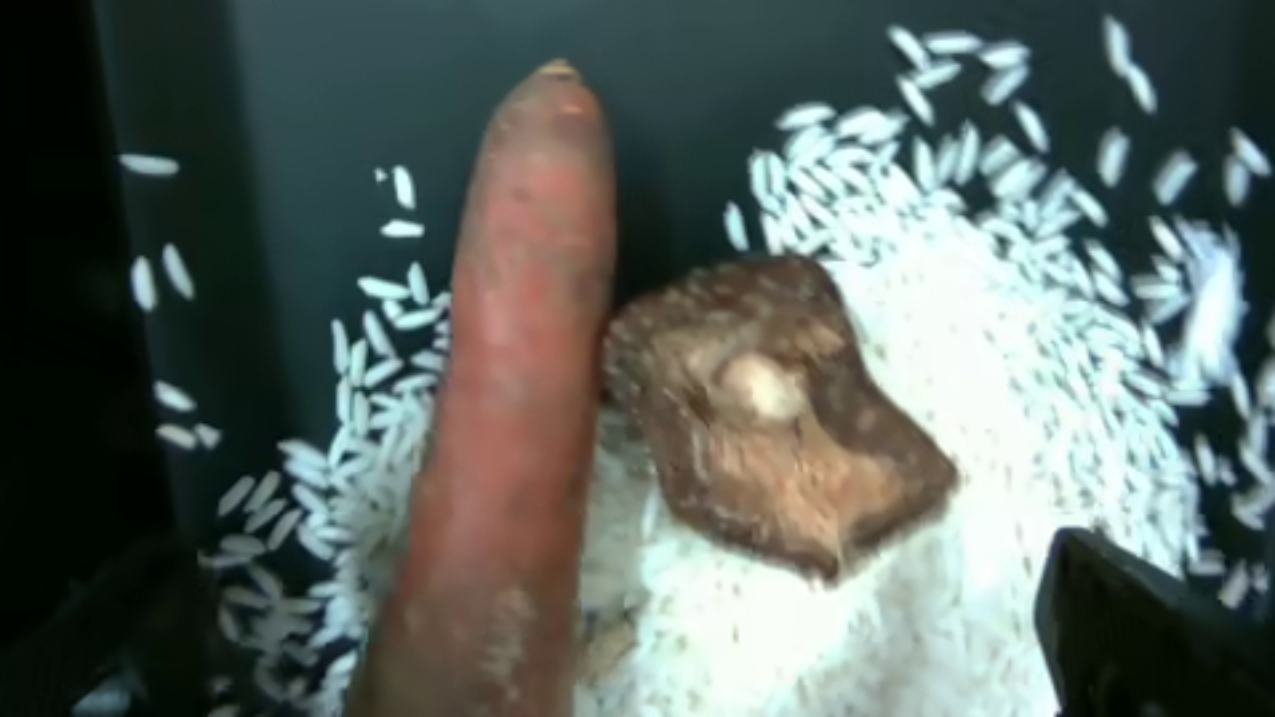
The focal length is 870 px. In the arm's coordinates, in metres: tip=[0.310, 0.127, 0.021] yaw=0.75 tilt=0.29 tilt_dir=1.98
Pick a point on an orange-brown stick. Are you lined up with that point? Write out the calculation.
Orange-brown stick: pixel (460, 683)
Spot straight below the gripper: (600, 482)
Error right in the image ≈ -0.017 m
Error up in the image ≈ -0.008 m
Image right, in the arm's axes = (cos(yaw), sin(yaw)) = (cos(0.75), sin(0.75)) = (0.732, 0.682)
Image up, in the arm's axes = (-sin(yaw), cos(yaw)) = (-0.682, 0.732)
Move = error right · image right + error up · image up = -0.017 · (0.732, 0.682) + (-0.008) · (-0.682, 0.732) = (-0.007, -0.017) m
New position = tip + move = (0.310, 0.127) + (-0.007, -0.017) = (0.303, 0.110) m
Distance to move = √((-0.007)² + (-0.017)²) = 0.018 m
Lined up (within 0.02 m)? 0.018 < 0.02, so yes
